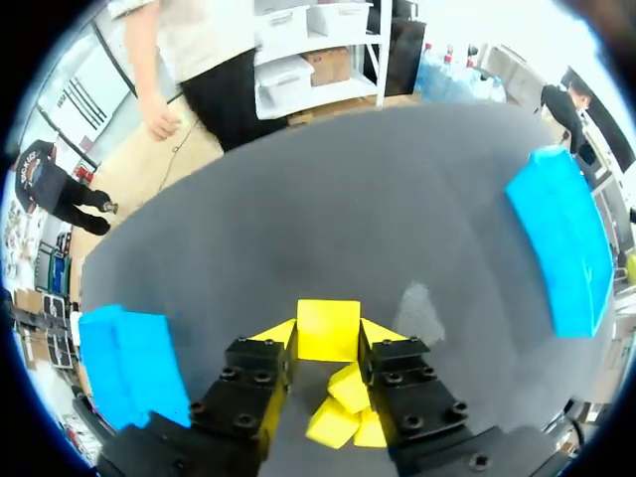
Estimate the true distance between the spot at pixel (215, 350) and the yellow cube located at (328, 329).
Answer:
0.131 metres
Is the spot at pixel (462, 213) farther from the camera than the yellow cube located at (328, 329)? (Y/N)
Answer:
Y
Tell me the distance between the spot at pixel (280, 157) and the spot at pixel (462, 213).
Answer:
0.209 metres
